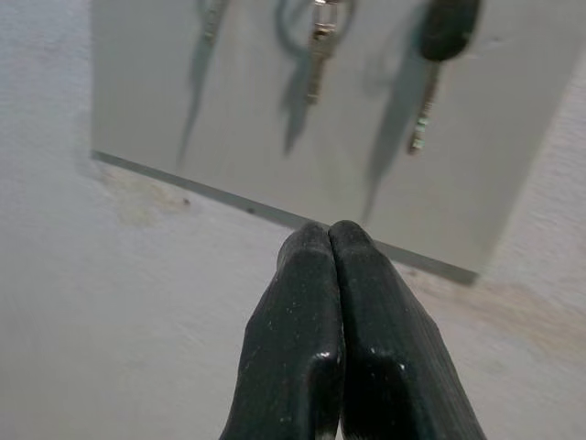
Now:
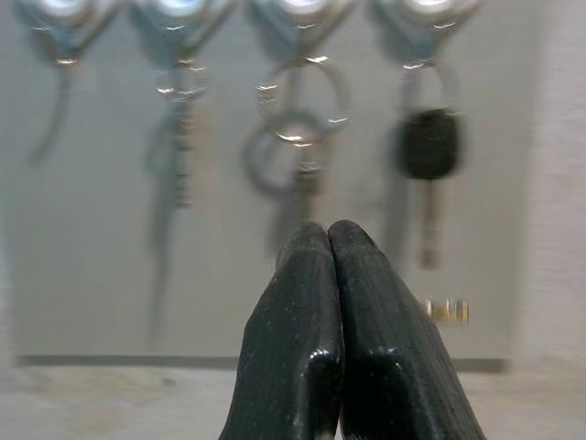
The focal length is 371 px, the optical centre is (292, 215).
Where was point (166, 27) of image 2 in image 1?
out of view
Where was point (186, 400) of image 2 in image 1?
[197, 221]
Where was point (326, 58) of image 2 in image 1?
out of view
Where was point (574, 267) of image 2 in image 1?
out of view
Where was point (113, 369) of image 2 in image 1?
[151, 180]
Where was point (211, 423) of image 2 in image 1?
[211, 245]
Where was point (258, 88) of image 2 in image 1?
out of view
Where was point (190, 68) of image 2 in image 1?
out of view
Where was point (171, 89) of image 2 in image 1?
out of view
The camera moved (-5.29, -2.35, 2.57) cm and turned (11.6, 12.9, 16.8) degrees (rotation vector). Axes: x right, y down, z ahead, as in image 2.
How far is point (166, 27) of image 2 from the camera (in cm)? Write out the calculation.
In image 1: out of view, so can't triangulate
Estimated depth ≈ 17.5 cm
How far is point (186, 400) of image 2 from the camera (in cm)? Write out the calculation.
In image 1: (197, 221)
Lens distortion: small
Without the rotation = (197, 221) rotated by (-11.6, -12.9, -16.8) degrees = (115, 345)
Shift in x = 115 - 186 = -71 px
Pixels from centre = 115 - 292 = -177 px
Depth = (focal length · move right - pixels from centre · move ahead) / shift = (371 · (-5.29) - (-177) · 2.57) / (-71) = (-1962.59 - (-454.89)) / (-71) = -1507.7 / (-71) = 21.2 cm
